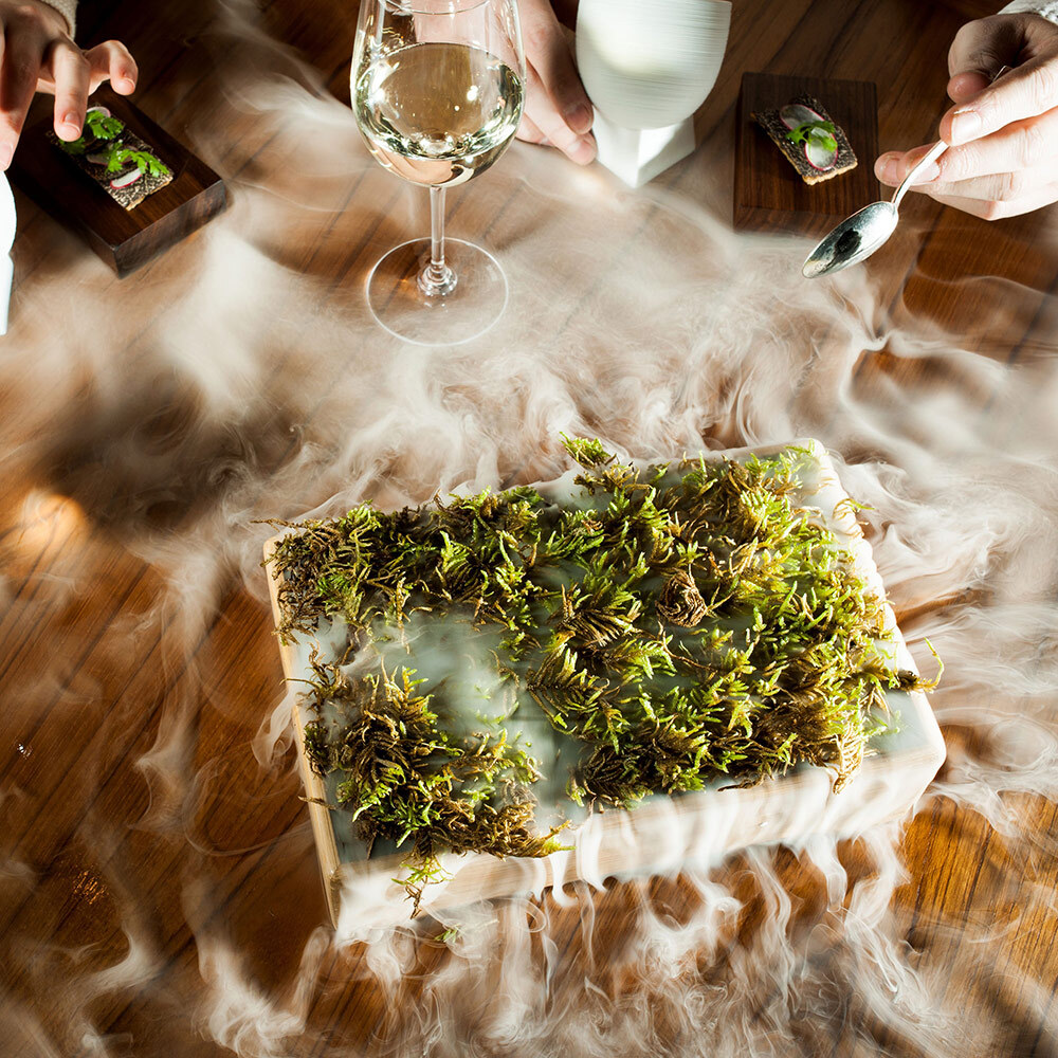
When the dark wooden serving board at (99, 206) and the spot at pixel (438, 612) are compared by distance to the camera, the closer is the spot at pixel (438, 612).
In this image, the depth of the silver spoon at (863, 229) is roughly 79.3 centimeters.
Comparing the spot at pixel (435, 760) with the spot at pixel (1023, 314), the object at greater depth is the spot at pixel (1023, 314).
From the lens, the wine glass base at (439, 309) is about 82.5 centimeters away.
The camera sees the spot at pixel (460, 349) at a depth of 81.4 centimeters.
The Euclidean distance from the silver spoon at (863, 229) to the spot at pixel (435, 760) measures 35.1 centimeters.
